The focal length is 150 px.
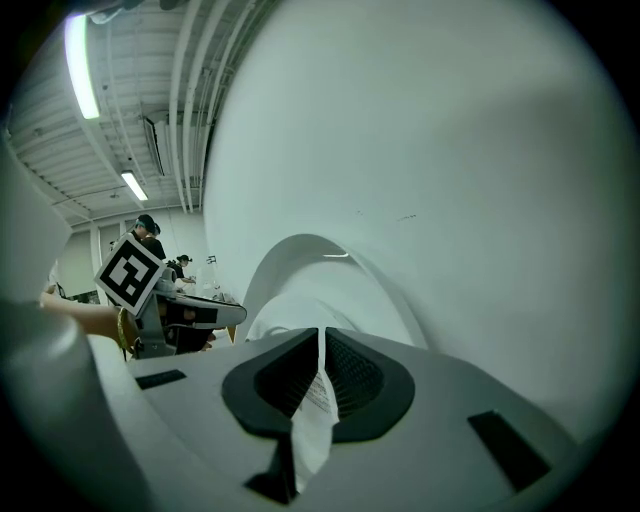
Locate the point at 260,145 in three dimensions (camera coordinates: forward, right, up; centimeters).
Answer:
(43.1, -20.1, 37.7)

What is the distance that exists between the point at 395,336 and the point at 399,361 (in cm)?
8.5

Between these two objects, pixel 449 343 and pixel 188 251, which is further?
pixel 188 251

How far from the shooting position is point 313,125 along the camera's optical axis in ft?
0.82

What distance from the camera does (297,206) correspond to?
1.055 ft

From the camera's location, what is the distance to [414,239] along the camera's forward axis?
0.535ft

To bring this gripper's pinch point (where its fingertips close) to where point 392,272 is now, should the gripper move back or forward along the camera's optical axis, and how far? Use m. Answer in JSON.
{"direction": "forward", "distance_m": 0.082}

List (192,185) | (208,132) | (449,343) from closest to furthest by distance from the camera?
(449,343)
(208,132)
(192,185)

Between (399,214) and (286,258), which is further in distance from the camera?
(286,258)

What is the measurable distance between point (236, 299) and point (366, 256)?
122.1 centimetres

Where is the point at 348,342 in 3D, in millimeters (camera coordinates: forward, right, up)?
(83, 18, -52)

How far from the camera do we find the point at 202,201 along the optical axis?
2980mm

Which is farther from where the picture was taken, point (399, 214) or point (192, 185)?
point (192, 185)

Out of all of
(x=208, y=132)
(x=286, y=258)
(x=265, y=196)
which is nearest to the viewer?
(x=286, y=258)

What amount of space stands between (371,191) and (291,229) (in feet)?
0.69

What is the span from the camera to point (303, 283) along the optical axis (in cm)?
23.8

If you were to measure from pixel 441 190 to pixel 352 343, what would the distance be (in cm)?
17.5

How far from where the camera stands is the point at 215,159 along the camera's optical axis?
1181 millimetres

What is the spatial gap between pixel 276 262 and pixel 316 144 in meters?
0.24

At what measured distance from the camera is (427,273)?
0.510ft

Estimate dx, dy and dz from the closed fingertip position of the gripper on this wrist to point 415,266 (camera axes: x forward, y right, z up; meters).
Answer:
(0.059, 0.124, 0.040)

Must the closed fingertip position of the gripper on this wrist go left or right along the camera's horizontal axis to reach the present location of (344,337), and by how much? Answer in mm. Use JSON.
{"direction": "right", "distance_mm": 23}

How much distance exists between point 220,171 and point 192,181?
2.11m

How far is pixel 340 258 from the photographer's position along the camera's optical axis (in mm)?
189

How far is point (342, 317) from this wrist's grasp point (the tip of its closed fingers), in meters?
0.09

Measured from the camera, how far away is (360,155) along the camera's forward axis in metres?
0.20

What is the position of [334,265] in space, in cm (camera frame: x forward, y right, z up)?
(19.7, 2.0, -1.3)
